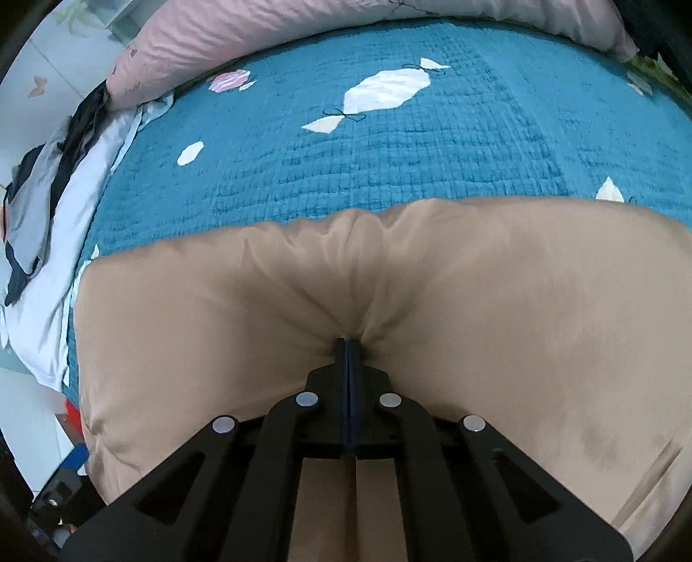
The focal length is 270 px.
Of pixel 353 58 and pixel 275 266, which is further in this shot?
pixel 353 58

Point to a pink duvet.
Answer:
[259, 30]

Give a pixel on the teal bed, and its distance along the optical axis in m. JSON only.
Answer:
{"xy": [389, 151], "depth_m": 0.172}

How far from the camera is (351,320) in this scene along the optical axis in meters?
0.120

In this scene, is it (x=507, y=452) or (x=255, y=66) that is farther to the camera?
(x=255, y=66)

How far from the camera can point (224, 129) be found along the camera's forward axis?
0.245m

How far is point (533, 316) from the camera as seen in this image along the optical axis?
0.313 feet

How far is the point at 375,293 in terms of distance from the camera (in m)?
0.118

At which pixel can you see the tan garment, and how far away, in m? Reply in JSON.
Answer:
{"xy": [475, 302], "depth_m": 0.105}

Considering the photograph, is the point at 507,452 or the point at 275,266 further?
the point at 275,266

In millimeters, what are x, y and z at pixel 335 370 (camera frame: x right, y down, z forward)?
(-4, 33, 96)

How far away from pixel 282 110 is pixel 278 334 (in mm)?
227

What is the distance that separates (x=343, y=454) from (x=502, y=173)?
178mm

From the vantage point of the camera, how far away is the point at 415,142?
0.555 ft

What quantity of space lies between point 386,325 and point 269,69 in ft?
1.223

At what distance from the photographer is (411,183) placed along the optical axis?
15.9 centimetres

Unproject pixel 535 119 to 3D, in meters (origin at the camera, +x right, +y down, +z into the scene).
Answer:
(0.158, -0.136, 0.149)

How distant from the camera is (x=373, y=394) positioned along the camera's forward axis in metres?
0.084

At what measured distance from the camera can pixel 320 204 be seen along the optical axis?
172 millimetres

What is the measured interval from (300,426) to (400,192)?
0.142m
